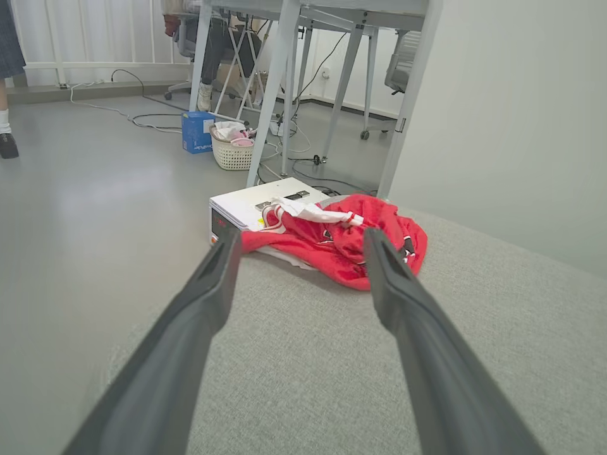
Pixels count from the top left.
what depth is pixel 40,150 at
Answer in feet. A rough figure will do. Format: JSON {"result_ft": 5}
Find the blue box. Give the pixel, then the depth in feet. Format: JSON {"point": [197, 131], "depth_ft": 5}
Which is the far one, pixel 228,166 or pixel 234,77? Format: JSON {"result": "pixel 234,77"}
